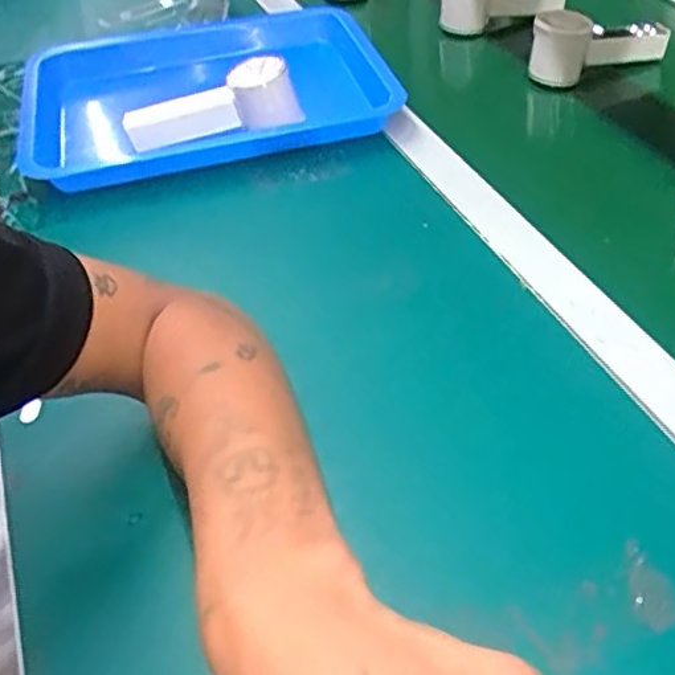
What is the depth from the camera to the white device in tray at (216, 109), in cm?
66.1
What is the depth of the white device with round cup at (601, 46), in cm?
76.7
